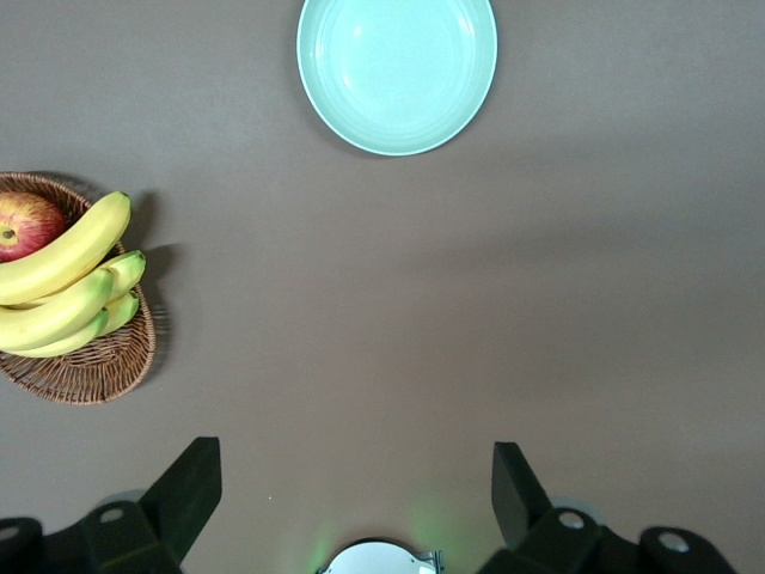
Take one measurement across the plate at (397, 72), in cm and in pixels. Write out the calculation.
Physical span ≈ 19.2 cm
Edge pixels: (301, 77), (491, 77)
Span in the image = 491 − 301 = 190 px
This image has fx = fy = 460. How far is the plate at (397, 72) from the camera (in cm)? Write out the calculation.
Distance = focal length × physical span / span in the image = 460 × 19.2 / 190 = 46.5 cm
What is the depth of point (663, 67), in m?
0.494
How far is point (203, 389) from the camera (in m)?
0.601
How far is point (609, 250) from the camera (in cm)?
55.8
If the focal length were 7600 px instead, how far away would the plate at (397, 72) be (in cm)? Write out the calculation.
Distance = focal length × physical span / span in the image = 7600 × 19.2 / 190 = 768.0 cm
